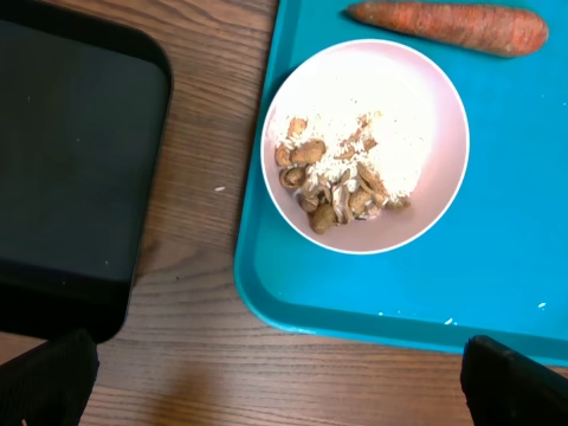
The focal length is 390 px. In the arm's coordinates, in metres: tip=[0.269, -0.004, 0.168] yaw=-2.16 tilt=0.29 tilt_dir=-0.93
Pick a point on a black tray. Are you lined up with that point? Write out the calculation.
Black tray: pixel (36, 82)
Spot straight below the gripper: (254, 219)
Error right in the image ≈ -0.134 m
Error up in the image ≈ 0.085 m
Image right, in the arm's axes = (cos(yaw), sin(yaw)) = (cos(-2.16), sin(-2.16)) = (-0.556, -0.831)
Image up, in the arm's axes = (-sin(yaw), cos(yaw)) = (0.831, -0.556)
Move = error right × image right + error up × image up = -0.134 × (-0.556, -0.831) + 0.085 × (0.831, -0.556) = (0.145, 0.064) m
New position = tip + move = (0.269, -0.004) + (0.145, 0.064) = (0.414, 0.060) m
Distance to move = √(0.145² + 0.064²) = 0.158 m
Lined up (within 0.02 m)? 0.158 ≥ 0.02, so no
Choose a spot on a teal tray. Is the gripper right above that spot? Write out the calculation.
Teal tray: pixel (543, 237)
Spot straight below the gripper: (254, 219)
Error right in the image ≈ 0.219 m
Error up in the image ≈ -0.016 m
Image right, in the arm's axes = (cos(yaw), sin(yaw)) = (cos(-2.16), sin(-2.16)) = (-0.556, -0.831)
Image up, in the arm's axes = (-sin(yaw), cos(yaw)) = (0.831, -0.556)
Move = error right × image right + error up × image up = 0.219 × (-0.556, -0.831) + (-0.016) × (0.831, -0.556) = (-0.135, -0.173) m
New position = tip + move = (0.269, -0.004) + (-0.135, -0.173) = (0.134, -0.177) m
Distance to move = √((-0.135)² + (-0.173)²) = 0.219 m
Lined up (within 0.02 m)? 0.219 ≥ 0.02, so no
